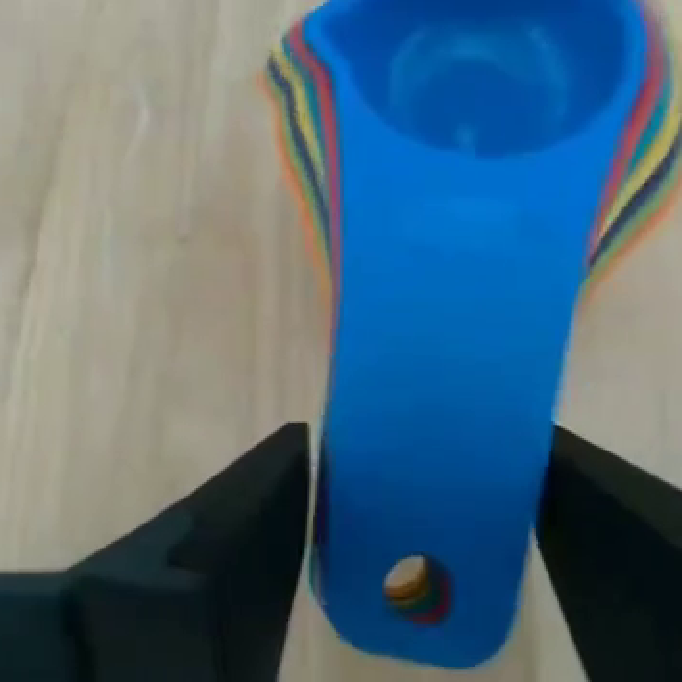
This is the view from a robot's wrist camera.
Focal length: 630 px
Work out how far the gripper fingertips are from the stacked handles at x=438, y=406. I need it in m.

approximately 0.028 m

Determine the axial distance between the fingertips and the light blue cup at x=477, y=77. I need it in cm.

approximately 0.9 cm

